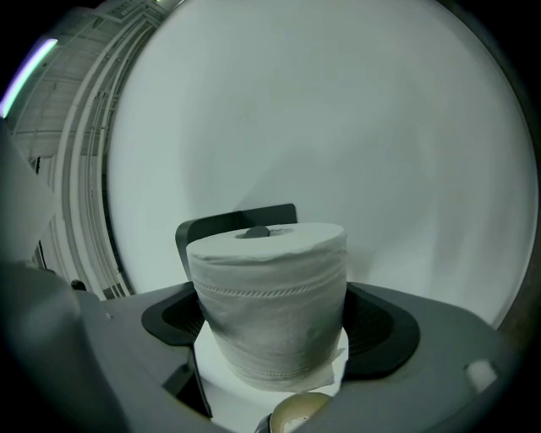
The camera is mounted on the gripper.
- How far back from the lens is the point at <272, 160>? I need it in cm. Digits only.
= 14.3
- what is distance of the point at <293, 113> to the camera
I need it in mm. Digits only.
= 124
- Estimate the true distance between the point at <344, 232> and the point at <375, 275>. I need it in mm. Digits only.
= 87
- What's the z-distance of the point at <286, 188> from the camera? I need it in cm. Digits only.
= 14.6
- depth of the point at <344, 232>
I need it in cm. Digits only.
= 13.8
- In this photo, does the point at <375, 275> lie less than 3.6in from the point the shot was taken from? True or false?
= False.
